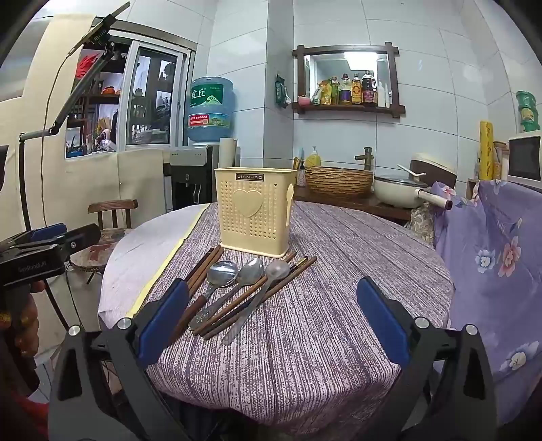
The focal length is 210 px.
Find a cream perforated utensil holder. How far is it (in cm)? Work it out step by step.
Pixel: (254, 198)
Edge pixels: (252, 253), (255, 168)
Apparent span = √((255 − 252)² + (253 − 168)²) = 85 px
Real span ≈ 15.4 cm
Depth = focal length × real span ÷ apparent span = 210 × 15.4 ÷ 85 = 38.0 cm
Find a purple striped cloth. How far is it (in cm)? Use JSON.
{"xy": [307, 368], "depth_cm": 15.0}
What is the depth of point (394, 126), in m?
1.05
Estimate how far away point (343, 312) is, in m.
0.23
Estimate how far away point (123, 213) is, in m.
0.80
